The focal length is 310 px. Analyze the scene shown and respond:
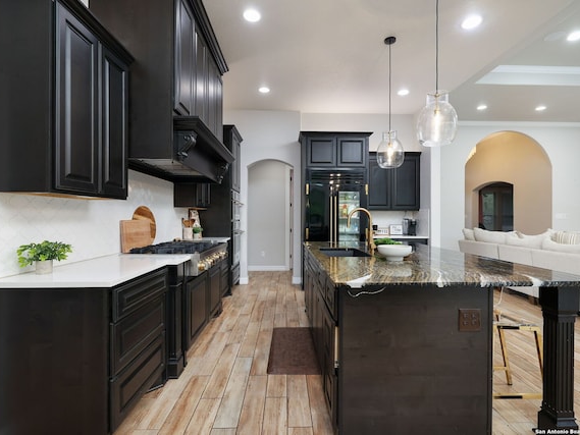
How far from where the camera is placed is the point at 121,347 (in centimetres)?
163

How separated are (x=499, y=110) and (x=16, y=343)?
7.36 m

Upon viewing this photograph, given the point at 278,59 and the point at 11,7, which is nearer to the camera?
the point at 11,7

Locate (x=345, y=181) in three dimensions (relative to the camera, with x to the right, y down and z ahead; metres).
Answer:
(0.93, -0.60, 5.14)

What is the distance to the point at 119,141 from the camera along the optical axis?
2.11 m

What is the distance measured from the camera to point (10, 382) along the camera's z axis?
1525mm

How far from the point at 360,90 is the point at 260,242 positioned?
13.1ft

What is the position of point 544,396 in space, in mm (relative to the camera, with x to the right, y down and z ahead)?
(1411, 993, 1671)

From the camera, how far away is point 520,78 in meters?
4.67

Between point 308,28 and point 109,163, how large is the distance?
7.70 feet

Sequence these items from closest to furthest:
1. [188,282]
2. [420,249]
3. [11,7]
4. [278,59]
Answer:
1. [11,7]
2. [188,282]
3. [420,249]
4. [278,59]

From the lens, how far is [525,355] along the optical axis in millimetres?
2641

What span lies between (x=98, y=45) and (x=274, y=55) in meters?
2.24

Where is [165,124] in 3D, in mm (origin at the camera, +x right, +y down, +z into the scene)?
(-905, -677, 2269)

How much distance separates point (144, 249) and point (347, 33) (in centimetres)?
292

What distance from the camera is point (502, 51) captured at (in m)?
3.50

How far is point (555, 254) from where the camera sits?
3766 mm

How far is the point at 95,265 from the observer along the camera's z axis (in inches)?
78.9

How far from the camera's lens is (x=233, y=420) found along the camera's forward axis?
186cm

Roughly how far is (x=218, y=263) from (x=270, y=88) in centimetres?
275

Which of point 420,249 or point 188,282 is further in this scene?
point 420,249

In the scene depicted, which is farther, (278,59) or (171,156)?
(278,59)

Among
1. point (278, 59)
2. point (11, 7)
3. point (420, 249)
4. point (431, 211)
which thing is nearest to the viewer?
point (11, 7)
